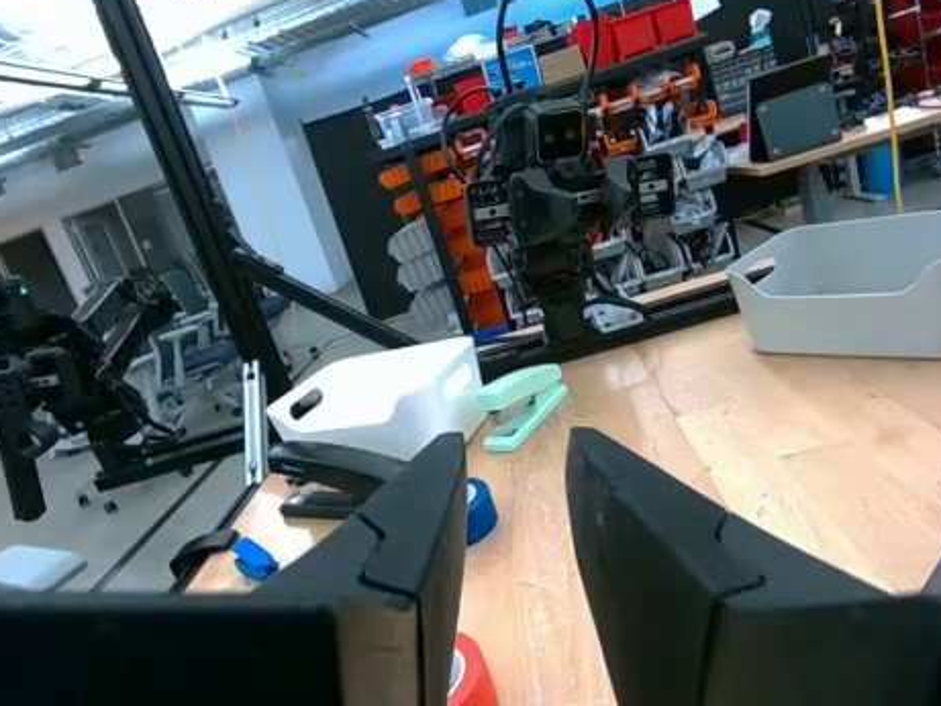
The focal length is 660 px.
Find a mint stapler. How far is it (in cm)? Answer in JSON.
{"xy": [521, 396], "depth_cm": 60.5}
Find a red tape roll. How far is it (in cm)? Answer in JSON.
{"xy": [468, 678], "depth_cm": 31.4}
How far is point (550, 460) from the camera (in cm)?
54.7
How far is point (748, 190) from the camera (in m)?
2.321
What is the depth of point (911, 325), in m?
0.492
